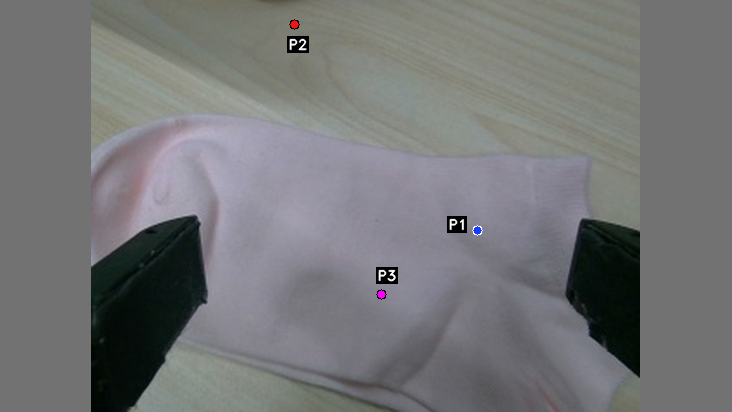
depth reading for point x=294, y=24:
6.4 inches
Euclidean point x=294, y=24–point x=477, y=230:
4.6 inches
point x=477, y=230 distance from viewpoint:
5.4 inches
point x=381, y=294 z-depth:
5.1 inches
